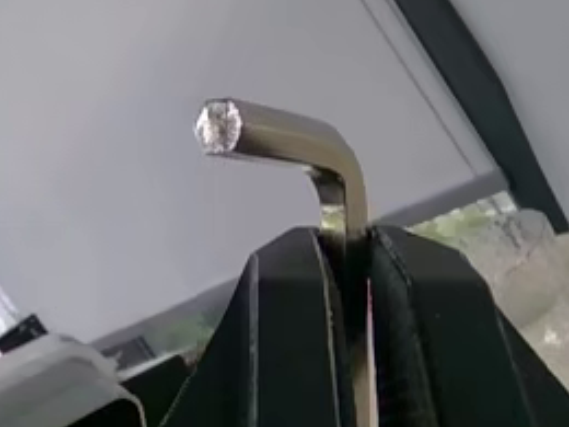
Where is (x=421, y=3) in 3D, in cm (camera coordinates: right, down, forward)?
(16.3, -25.1, 103.5)

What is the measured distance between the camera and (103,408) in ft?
0.524

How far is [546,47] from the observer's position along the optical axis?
974 millimetres

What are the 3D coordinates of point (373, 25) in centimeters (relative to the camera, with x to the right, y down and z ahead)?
(11.0, -23.5, 108.1)

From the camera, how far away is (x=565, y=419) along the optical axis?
0.068m

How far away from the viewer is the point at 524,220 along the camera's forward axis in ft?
2.163

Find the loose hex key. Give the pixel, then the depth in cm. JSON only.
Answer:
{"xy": [311, 145], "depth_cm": 9.5}

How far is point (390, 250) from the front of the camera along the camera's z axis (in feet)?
0.286

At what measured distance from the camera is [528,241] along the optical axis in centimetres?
63.6

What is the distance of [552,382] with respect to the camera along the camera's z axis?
71mm

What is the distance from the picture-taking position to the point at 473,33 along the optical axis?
1.034 m
